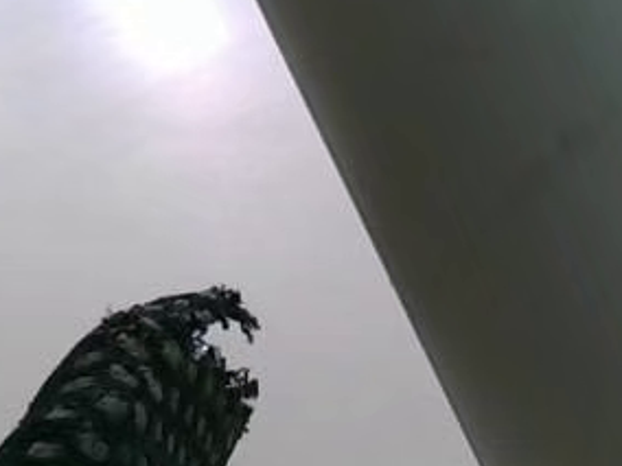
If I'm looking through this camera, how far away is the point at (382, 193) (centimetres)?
6.1 centimetres.
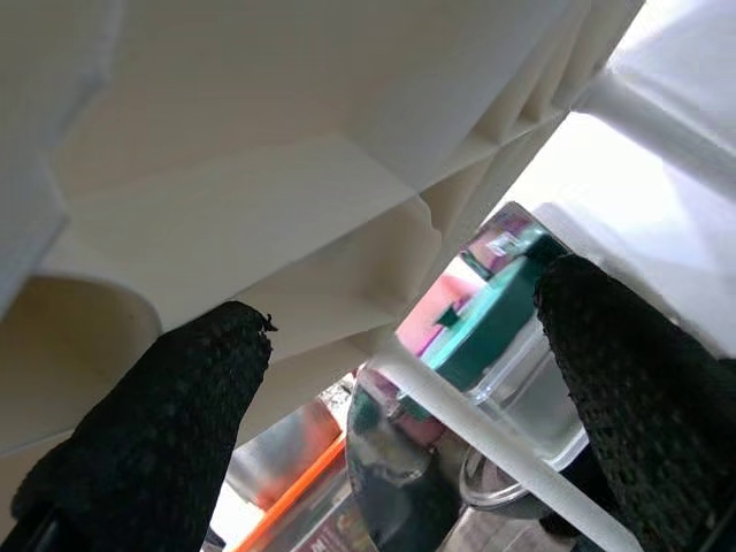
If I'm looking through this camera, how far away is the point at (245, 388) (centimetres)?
8.8 centimetres.
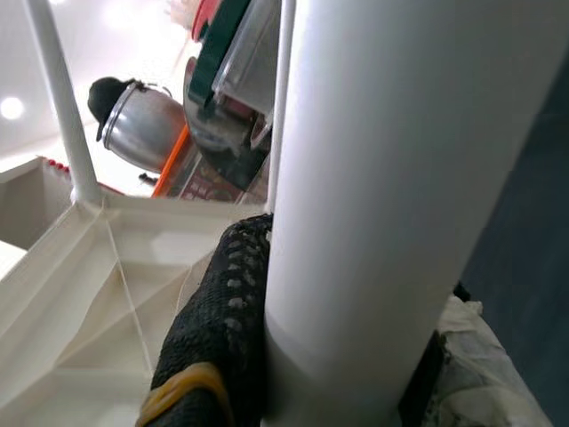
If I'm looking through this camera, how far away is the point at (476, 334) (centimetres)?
6.1 centimetres.
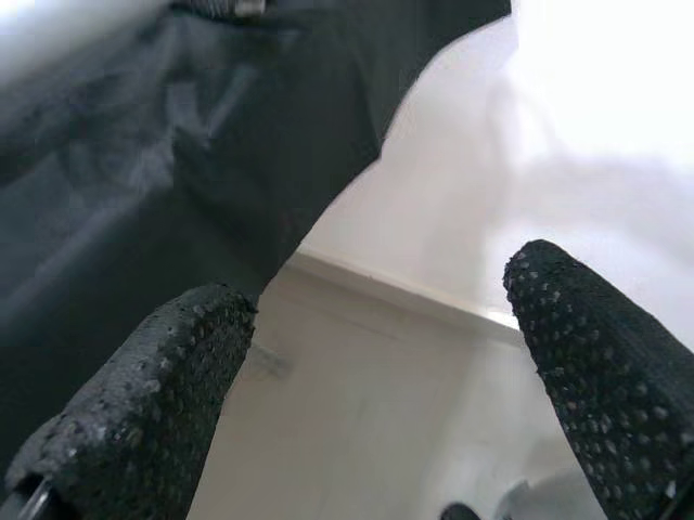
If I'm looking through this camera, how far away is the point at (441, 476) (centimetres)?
80.0 centimetres.
